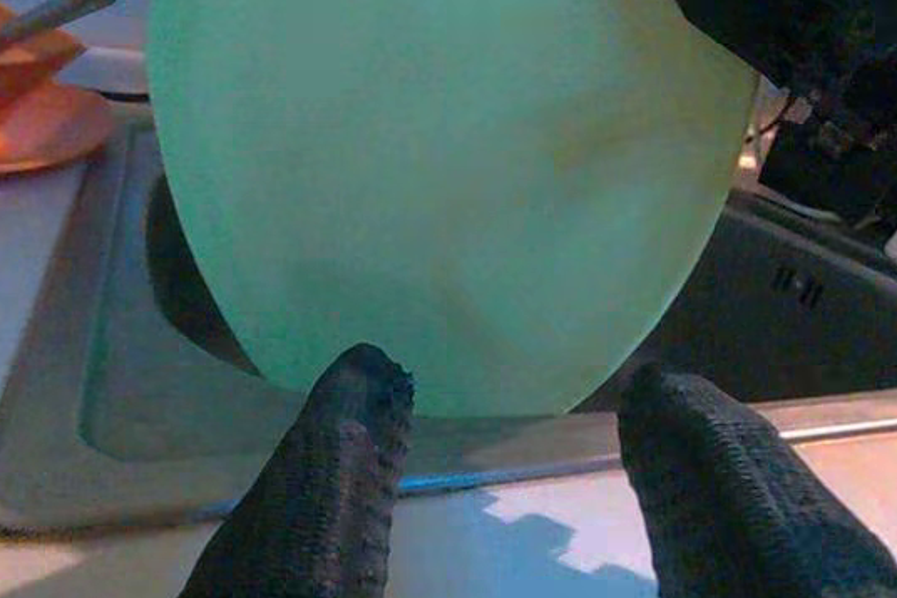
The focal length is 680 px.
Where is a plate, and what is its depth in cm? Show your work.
Pixel: (447, 171)
Opposite edges: (169, 176), (730, 176)
Size in pixels = 730 - 169 = 561 px
Actual size ≈ 15.1 cm
Depth = focal length · actual size / size in pixels = 680 · 15.1 / 561 = 18.3 cm
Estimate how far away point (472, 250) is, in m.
0.183
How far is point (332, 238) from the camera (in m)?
0.188
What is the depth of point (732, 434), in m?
0.073
